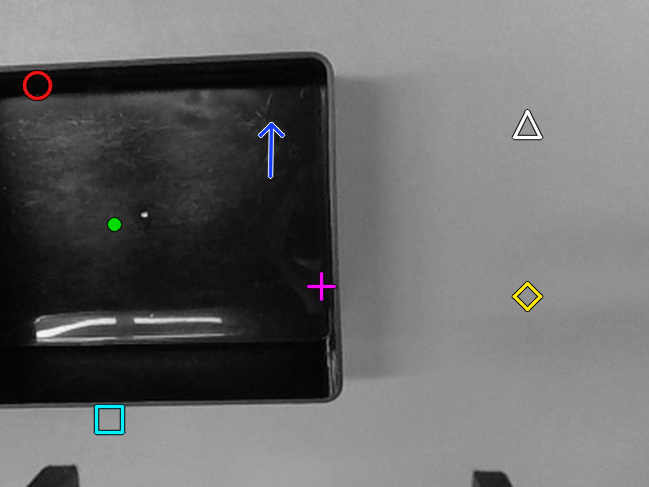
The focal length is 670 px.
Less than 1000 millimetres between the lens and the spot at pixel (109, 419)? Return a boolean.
true
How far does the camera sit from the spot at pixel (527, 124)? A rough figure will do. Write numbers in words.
five hundred sixteen millimetres
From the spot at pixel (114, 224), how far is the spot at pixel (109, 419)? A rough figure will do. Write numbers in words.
one hundred eighty millimetres
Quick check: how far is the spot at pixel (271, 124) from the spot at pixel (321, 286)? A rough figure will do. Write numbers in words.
one hundred thirty-two millimetres
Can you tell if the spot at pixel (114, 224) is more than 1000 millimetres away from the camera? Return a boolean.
false
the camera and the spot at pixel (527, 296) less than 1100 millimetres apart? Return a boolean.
true
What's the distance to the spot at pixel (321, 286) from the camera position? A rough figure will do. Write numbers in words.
five hundred thirty-one millimetres
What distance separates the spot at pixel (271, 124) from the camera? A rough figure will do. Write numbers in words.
five hundred two millimetres
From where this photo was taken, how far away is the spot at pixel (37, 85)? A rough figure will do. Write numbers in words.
four hundred eighty-two millimetres
